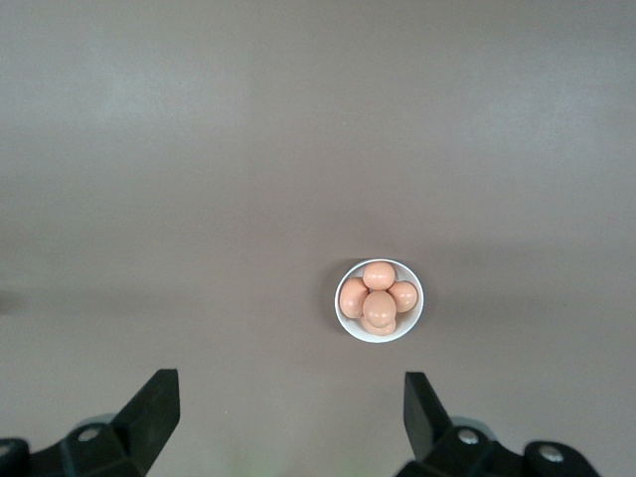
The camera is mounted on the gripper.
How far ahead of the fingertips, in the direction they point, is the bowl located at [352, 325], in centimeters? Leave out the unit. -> 36
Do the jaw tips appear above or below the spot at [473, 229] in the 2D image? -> below
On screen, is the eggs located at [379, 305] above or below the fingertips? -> above
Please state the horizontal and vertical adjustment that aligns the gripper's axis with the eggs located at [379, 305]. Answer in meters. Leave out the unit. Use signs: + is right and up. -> [+0.09, -0.06]
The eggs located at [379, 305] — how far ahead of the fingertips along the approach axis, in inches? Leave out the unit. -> 12
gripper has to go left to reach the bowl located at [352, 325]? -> no
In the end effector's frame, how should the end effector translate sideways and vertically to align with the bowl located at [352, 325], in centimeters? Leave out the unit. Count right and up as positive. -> [+6, -10]
